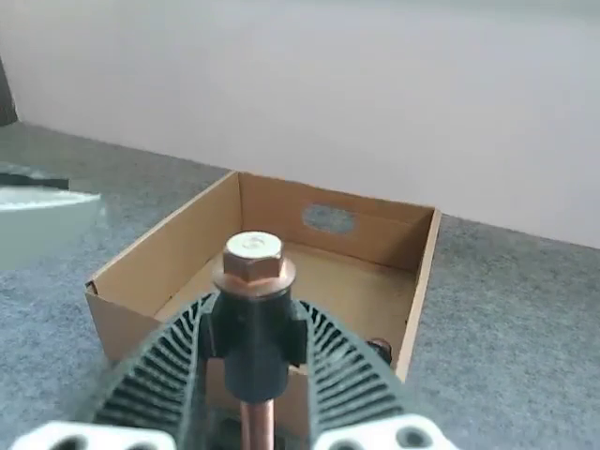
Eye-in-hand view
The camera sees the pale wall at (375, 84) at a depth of 437 millimeters.
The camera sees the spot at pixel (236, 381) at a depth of 117 millimeters.
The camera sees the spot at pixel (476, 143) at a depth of 423 millimeters.
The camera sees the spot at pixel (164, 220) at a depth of 317 millimeters.
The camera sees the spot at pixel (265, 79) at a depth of 486 millimeters.
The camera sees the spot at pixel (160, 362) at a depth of 92 millimeters.
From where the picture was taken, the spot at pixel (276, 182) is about 392 millimeters away.
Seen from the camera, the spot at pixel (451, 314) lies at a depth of 344 millimeters.
